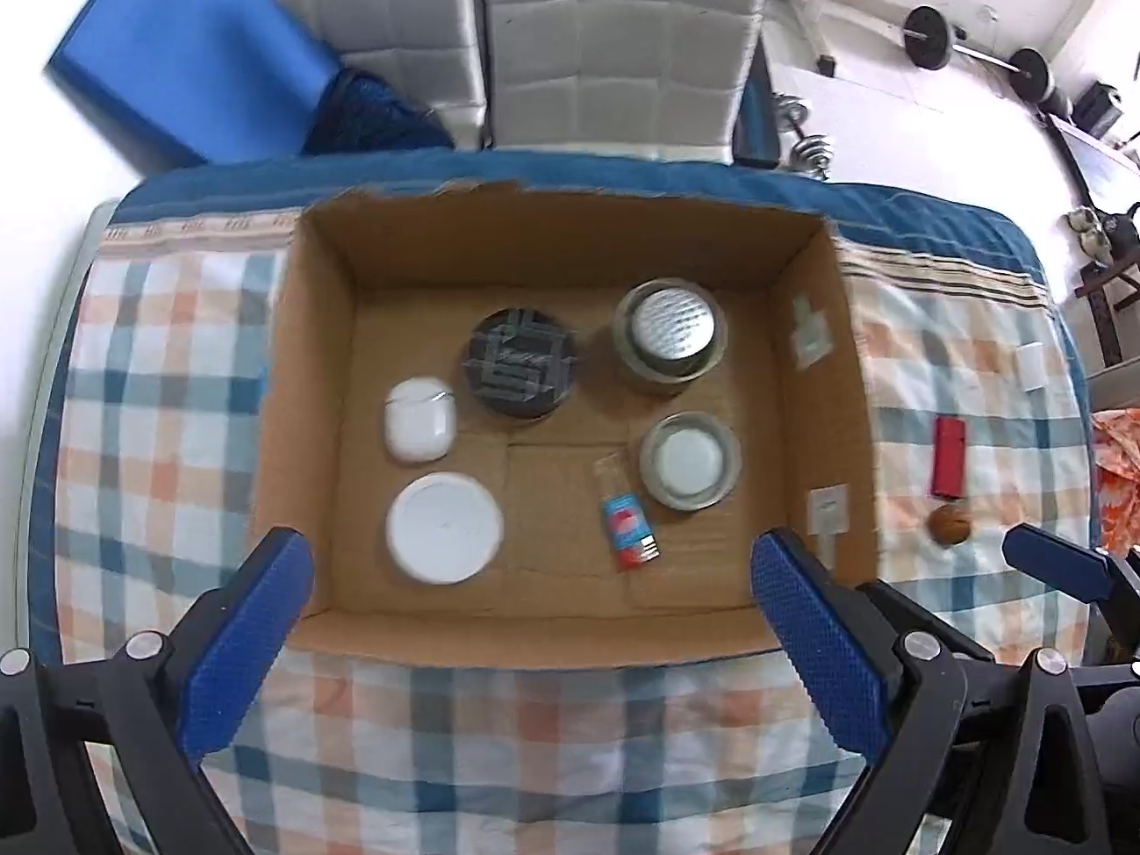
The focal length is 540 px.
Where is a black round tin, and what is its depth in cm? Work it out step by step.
Position in the image: (522, 360)
Endpoints: (465, 348), (573, 377)
Size in pixels = √((573 − 465)² + (377 − 348)²) = 112 px
Physical size ≈ 7.2 cm
Distance = focal length × physical size ÷ size in pixels = 540 × 7.2 ÷ 112 = 34.7 cm
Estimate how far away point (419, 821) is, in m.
0.28
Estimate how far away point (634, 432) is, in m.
0.36
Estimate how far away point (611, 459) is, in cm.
35.7
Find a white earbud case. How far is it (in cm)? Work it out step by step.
Position in the image: (420, 417)
Endpoints: (420, 377), (420, 463)
Size in pixels = 463 − 377 = 86 px
Physical size ≈ 5.6 cm
Distance = focal length × physical size ÷ size in pixels = 540 × 5.6 ÷ 86 = 35.2 cm
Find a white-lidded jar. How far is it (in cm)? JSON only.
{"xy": [443, 525], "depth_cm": 30.5}
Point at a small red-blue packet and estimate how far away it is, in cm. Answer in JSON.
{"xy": [630, 533], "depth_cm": 33.0}
